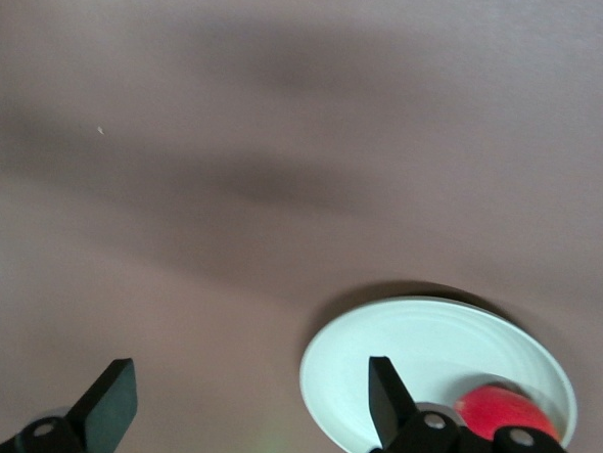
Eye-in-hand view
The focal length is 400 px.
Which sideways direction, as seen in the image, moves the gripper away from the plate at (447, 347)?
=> Left.
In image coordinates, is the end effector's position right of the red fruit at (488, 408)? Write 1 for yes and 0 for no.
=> 0
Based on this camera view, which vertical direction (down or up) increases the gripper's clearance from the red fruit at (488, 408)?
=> Up.
